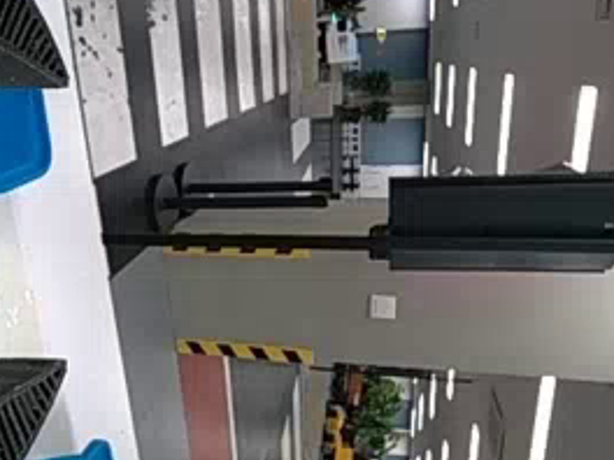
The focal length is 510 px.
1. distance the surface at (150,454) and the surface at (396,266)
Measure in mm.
It comes to 1733 mm.
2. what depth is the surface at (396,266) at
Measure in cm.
Maybe 187.2 cm.
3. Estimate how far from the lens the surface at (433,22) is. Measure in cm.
That's 1207.7 cm.
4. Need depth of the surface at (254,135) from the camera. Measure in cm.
It's 477.2 cm away.
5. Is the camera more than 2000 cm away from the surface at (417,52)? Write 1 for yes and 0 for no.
0
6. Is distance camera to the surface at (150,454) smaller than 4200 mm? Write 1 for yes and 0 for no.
1
